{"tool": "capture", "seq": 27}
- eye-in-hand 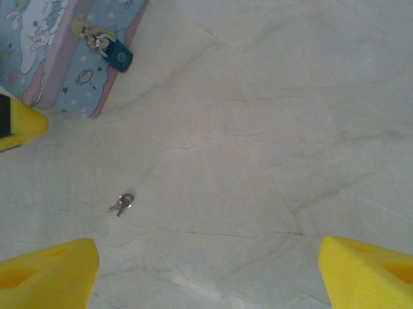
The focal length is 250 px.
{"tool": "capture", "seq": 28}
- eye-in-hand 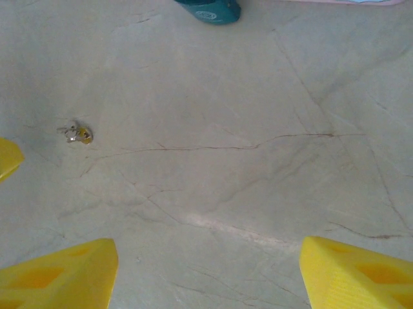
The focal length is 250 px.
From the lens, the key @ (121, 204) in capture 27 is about 27.1 centimeters away.
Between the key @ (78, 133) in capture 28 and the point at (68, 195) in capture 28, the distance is 6.0 centimeters.
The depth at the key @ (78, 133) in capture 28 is 19.8 centimeters.
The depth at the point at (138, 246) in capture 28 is 19.2 centimeters.
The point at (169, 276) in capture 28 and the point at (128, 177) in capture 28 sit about 7.8 centimeters from each other.
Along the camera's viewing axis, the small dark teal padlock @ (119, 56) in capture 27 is 27.2 centimeters out.
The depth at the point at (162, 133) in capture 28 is 16.3 centimeters.
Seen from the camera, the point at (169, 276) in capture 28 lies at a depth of 18.3 centimeters.
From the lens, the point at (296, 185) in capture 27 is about 20.3 centimeters away.
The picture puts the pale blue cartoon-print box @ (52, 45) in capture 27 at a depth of 22.8 centimeters.
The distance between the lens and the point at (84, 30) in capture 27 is 24.0 centimeters.
